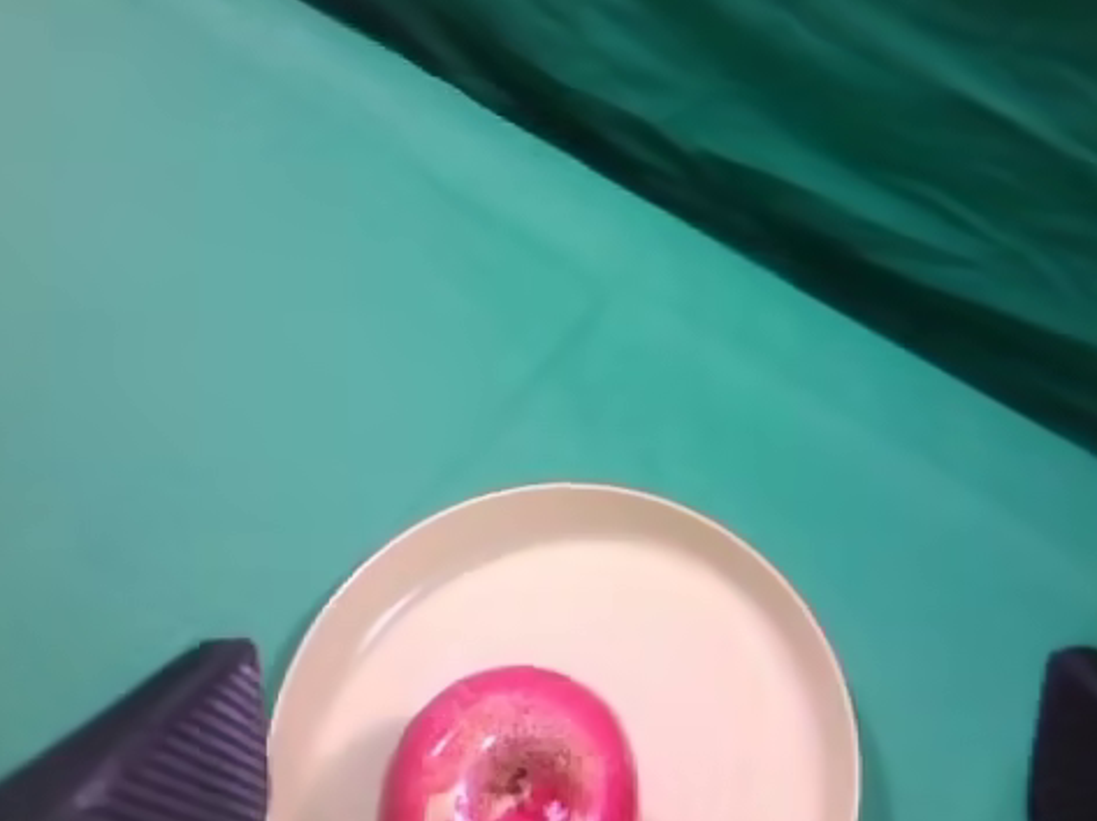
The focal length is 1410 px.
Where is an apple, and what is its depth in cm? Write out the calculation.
Location: (511, 808)
Edges: (379, 815), (638, 815)
Apparent size = 638 - 379 = 259 px
True size ≈ 5.6 cm
Depth = focal length × true size / apparent size = 1410 × 5.6 / 259 = 30.5 cm
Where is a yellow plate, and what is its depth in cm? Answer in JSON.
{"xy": [715, 631], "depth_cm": 38.1}
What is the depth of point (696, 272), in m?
0.45
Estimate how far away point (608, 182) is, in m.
0.47
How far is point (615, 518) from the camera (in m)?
0.39
